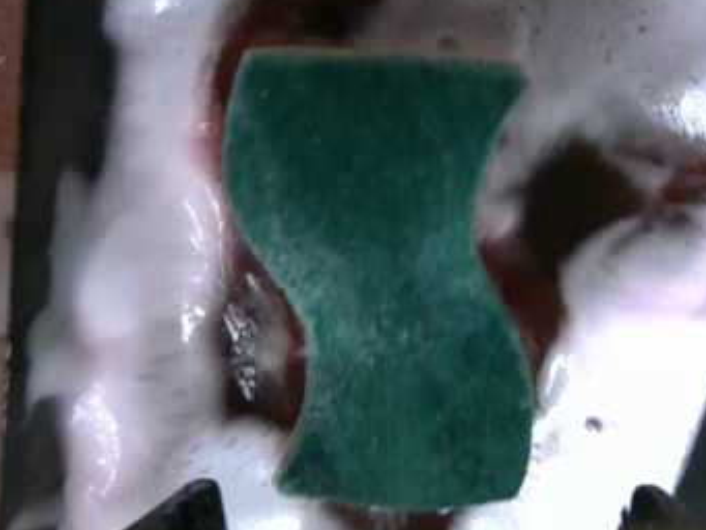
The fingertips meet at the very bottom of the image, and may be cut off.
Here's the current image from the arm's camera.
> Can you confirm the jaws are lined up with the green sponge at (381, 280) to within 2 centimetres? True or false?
true
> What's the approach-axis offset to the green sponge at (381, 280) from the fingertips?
approx. 3.0 inches
